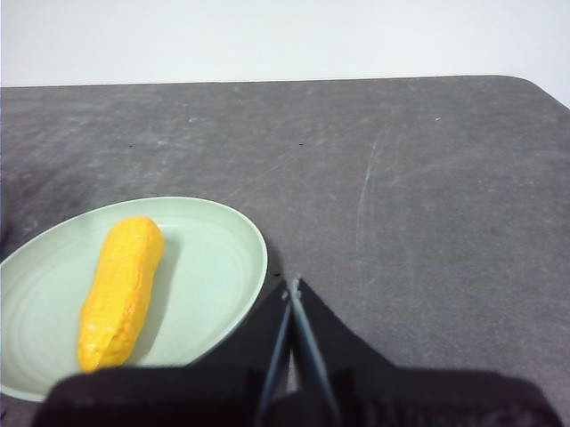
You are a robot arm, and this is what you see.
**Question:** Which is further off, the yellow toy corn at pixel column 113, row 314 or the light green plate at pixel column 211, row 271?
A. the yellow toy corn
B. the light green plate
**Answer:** B

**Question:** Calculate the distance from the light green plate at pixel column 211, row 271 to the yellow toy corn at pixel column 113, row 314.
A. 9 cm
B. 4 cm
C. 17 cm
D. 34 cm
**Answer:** A

